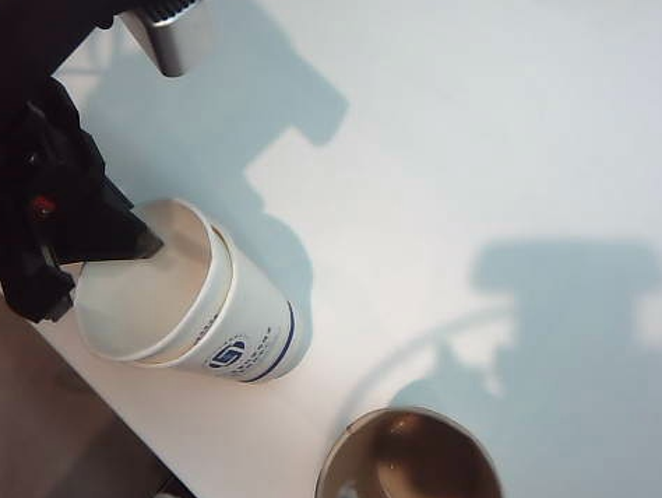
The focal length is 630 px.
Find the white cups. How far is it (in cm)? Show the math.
Pixel: (222, 319)
Opposite edges: (146, 367), (244, 254)
Size in pixels = √((244 − 146)² + (367 − 254)²) = 150 px
Physical size ≈ 6.3 cm
Distance from the camera = focal length × physical size ÷ size in pixels = 630 × 6.3 ÷ 150 = 26.5 cm
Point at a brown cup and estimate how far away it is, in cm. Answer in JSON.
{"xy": [418, 494], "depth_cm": 32.8}
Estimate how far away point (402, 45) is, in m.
0.374
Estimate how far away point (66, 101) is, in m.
0.248
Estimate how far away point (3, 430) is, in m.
1.249
